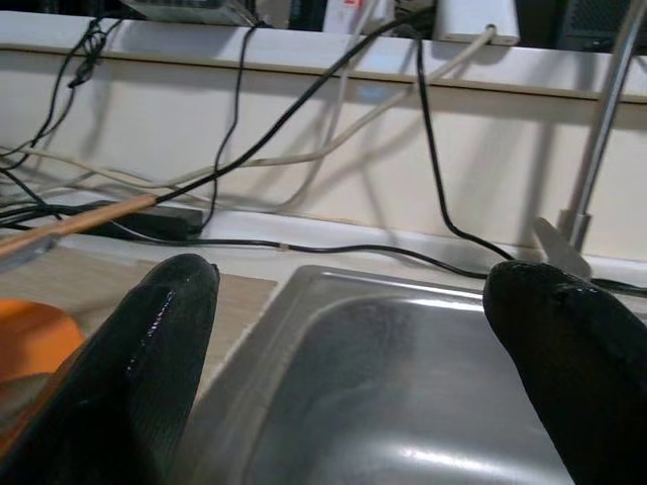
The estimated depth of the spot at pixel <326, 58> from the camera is 42 centimetres.
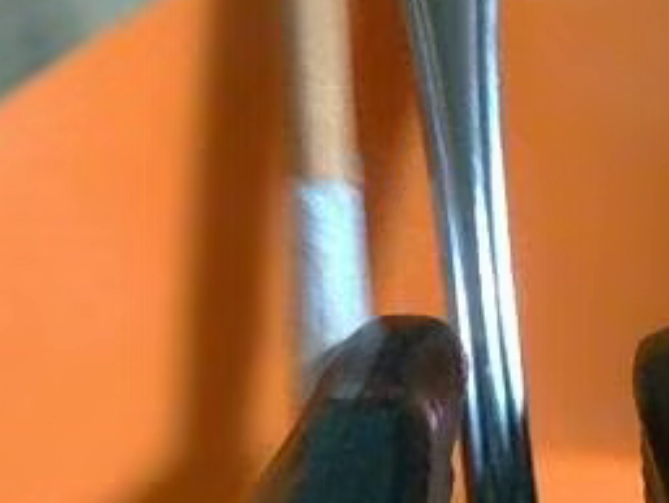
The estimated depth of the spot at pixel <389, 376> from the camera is 9 centimetres.
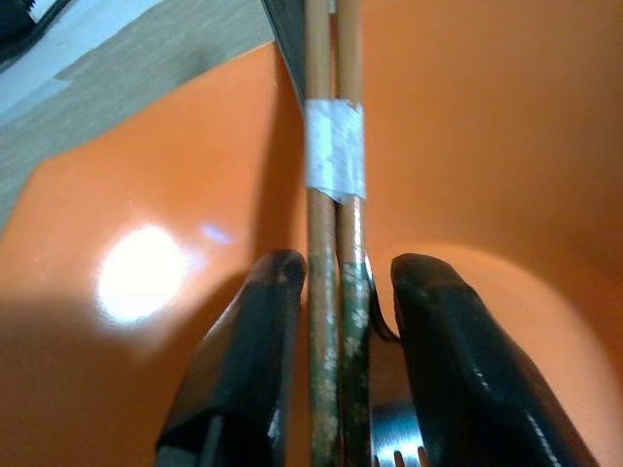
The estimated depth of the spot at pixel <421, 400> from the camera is 8 centimetres.
